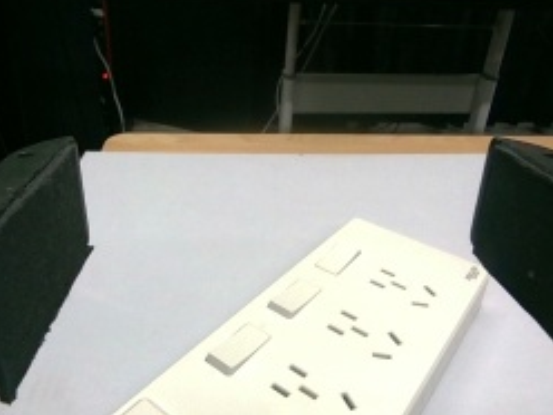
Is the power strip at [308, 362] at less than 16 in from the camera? Yes.
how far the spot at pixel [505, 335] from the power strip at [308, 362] Between the spot at pixel [505, 335] and the power strip at [308, 362], the distance is 4.9 in.
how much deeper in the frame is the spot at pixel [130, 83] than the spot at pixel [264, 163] The spot at pixel [130, 83] is more remote from the camera than the spot at pixel [264, 163] by 64.7 in.
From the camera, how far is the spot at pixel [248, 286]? From where the picture was taken, the spot at pixel [248, 286] is about 11.5 in away.
